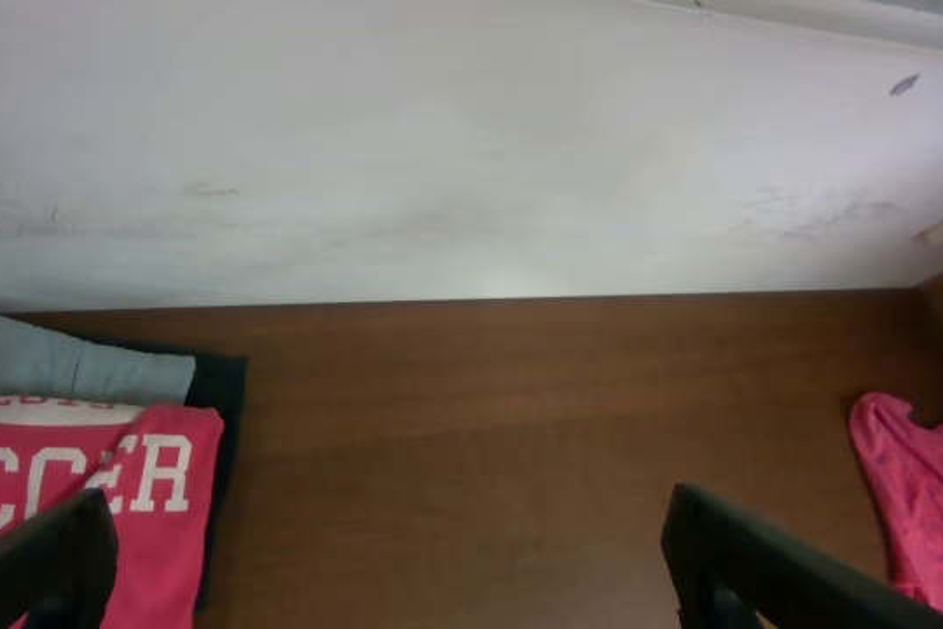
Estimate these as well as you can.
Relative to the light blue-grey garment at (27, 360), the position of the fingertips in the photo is lower.
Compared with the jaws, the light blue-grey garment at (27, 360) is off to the left.
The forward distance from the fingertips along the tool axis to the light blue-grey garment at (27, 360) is 270 millimeters.
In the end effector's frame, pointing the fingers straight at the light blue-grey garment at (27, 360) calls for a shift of 258 millimeters left and 131 millimeters down.
